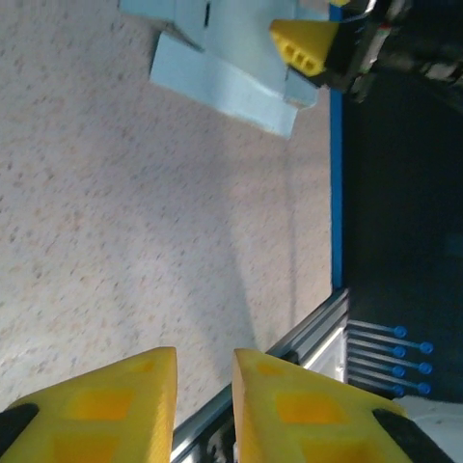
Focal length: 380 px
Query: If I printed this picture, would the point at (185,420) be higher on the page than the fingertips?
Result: no
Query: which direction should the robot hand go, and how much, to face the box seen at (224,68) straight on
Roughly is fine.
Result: right 15 mm, up 51 mm
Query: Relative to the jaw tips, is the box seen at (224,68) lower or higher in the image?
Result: higher
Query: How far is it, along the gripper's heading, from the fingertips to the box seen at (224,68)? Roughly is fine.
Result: 287 mm
